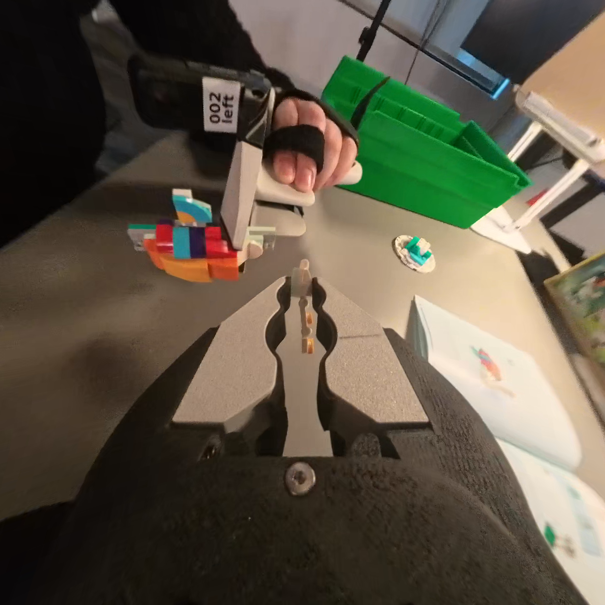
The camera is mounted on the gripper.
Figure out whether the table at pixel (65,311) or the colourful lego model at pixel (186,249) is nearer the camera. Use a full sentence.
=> Of the colourful lego model at pixel (186,249) and the table at pixel (65,311), the shallower in depth is the colourful lego model.
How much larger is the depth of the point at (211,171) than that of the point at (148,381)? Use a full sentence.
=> The point at (211,171) is farther from the camera than the point at (148,381) by 134mm.
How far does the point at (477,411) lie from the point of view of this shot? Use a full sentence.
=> The range from the camera to the point at (477,411) is 224mm.
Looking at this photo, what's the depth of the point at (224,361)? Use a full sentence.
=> The depth of the point at (224,361) is 82mm.
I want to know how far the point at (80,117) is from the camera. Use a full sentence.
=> In camera coordinates, the point at (80,117) has a depth of 228mm.
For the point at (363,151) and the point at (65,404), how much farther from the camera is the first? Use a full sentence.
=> Subtracting the depth of the point at (65,404) from that of the point at (363,151) gives 189mm.
